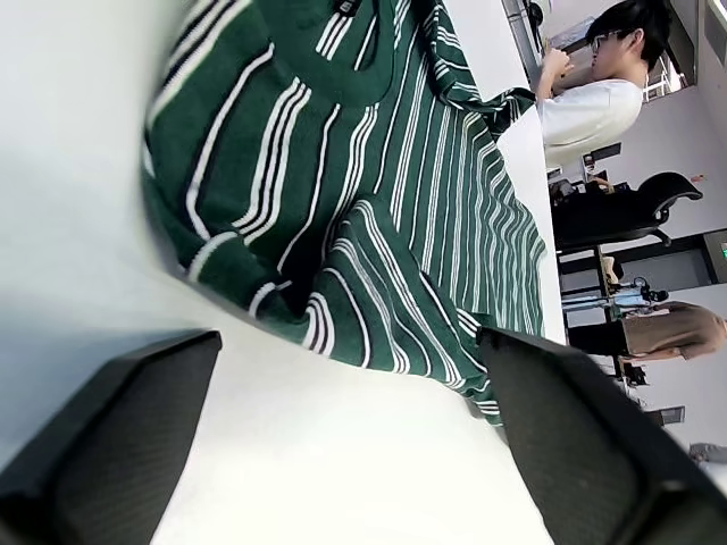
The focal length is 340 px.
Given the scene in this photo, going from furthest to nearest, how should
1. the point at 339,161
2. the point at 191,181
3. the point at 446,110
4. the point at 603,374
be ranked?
the point at 446,110
the point at 339,161
the point at 191,181
the point at 603,374

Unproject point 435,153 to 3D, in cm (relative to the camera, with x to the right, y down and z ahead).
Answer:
(5.5, -10.5, 25.3)

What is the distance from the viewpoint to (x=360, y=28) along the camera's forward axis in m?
0.186

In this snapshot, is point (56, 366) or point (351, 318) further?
point (351, 318)

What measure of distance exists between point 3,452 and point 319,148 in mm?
132

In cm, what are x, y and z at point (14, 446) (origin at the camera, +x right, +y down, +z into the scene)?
(-7.3, 3.2, 7.1)

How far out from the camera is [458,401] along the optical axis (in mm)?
228

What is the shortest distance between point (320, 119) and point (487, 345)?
11.5cm

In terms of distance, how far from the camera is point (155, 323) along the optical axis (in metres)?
0.095

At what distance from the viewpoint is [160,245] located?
9.8 cm

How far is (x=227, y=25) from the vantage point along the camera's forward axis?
119 millimetres

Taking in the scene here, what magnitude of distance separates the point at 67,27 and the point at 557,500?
0.542 feet

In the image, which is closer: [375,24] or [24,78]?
[24,78]

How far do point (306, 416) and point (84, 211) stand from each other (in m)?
0.092

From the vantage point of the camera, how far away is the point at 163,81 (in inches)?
4.23

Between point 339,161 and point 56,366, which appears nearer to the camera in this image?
point 56,366

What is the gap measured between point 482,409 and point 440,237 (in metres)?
0.125

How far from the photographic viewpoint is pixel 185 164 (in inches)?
4.12

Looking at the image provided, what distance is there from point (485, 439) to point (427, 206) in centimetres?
17.2

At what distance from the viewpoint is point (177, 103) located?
0.106 meters

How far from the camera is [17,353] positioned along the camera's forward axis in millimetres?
74

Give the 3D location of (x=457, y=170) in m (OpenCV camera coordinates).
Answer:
(0.080, -0.105, 0.287)

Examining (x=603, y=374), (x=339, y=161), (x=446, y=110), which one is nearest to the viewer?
(x=603, y=374)
